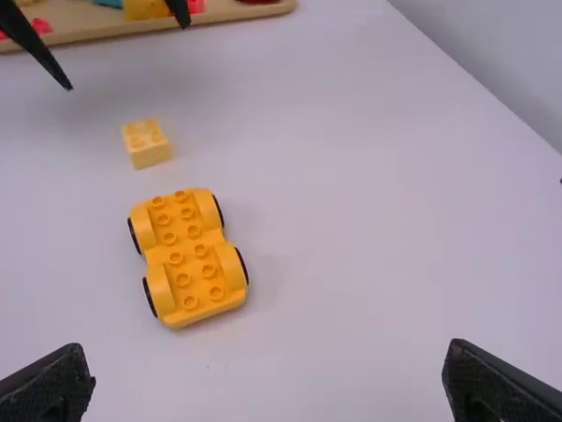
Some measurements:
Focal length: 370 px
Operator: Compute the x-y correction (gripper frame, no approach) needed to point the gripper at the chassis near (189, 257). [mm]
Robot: 49mm to the left, 46mm down
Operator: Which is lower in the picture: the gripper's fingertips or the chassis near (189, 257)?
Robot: the gripper's fingertips
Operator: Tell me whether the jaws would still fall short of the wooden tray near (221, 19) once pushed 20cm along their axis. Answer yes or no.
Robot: yes
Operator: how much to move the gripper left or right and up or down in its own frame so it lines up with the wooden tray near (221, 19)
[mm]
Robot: 54mm to the left, 108mm up
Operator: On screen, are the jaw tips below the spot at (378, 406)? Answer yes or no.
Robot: no
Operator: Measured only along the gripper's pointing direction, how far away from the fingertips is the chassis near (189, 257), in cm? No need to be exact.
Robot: 13cm
